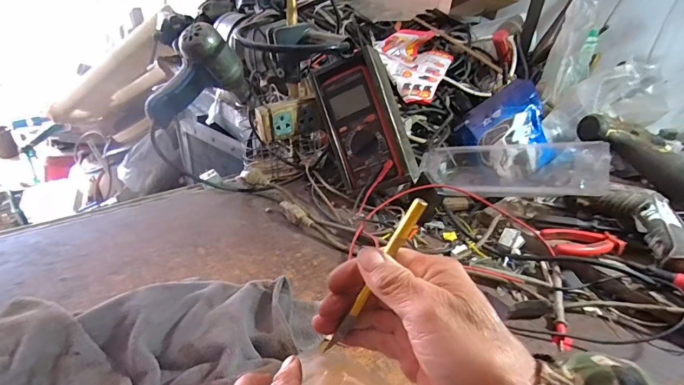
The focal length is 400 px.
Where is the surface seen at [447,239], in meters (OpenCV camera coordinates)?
(0.152, 0.067, 0.573)

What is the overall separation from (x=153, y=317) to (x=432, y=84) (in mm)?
592

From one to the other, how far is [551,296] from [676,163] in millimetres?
288

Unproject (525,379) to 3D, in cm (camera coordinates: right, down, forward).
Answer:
(9.1, 9.3, 19.9)

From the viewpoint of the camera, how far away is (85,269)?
0.472m

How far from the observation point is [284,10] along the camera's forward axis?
620 millimetres

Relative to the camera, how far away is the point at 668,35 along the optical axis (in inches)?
34.47

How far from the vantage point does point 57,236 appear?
52.6 cm

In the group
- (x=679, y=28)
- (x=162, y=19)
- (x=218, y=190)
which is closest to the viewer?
(x=218, y=190)

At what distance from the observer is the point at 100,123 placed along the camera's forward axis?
6.111 feet

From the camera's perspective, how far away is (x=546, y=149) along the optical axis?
619 mm

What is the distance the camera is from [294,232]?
1.860 ft

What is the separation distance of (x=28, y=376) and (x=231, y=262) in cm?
21.9

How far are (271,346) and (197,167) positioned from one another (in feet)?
3.034

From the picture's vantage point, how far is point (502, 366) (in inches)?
7.90

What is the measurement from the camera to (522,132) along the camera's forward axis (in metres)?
0.655

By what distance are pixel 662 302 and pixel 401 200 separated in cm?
34.2

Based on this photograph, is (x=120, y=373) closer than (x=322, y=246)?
Yes

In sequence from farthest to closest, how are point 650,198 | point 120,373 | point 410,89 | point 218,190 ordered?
1. point 410,89
2. point 218,190
3. point 650,198
4. point 120,373

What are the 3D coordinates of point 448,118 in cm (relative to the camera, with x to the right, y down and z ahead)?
(20.5, -14.3, 77.0)

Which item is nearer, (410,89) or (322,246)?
(322,246)

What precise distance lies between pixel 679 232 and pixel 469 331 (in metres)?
0.419

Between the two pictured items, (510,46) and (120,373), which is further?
(510,46)
